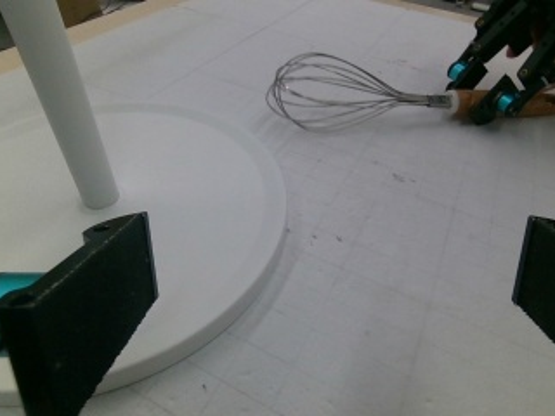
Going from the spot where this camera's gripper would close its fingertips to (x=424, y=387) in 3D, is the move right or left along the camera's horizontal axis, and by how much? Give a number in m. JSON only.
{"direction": "right", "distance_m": 0.047}

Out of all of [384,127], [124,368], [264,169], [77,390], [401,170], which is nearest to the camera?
[77,390]

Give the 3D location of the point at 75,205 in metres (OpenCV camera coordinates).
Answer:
(-0.109, -0.001, 0.209)

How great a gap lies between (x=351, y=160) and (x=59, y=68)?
182mm

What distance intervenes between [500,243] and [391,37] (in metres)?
0.330

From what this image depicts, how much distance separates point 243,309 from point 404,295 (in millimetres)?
81

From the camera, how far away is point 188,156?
0.808 ft

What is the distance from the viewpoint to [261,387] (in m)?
0.154

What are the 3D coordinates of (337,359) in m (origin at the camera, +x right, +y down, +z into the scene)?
(0.026, 0.066, 0.163)

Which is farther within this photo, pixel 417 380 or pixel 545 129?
pixel 545 129

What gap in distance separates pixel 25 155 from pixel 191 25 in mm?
279

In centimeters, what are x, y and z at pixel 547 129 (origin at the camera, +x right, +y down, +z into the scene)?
(23.7, -6.9, 31.6)

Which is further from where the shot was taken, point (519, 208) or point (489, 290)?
point (519, 208)

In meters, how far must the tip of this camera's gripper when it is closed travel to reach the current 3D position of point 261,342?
0.079

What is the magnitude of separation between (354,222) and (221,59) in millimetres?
242

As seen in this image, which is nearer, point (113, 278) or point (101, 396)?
point (113, 278)

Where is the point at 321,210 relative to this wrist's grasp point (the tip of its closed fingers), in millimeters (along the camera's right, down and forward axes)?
(12, -6, 118)

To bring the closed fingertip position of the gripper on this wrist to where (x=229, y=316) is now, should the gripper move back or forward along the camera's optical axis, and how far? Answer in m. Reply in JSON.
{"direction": "forward", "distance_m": 0.058}

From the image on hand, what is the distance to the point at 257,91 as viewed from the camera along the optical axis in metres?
0.336

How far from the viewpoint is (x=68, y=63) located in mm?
162

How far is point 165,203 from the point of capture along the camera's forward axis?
214 millimetres

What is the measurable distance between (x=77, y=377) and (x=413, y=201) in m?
0.215

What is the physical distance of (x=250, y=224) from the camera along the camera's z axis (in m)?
0.205

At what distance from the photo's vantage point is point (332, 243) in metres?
0.212

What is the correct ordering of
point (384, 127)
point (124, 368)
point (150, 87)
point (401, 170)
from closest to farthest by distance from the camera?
point (124, 368) → point (401, 170) → point (384, 127) → point (150, 87)

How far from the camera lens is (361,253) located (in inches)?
8.16

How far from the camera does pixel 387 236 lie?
0.713ft
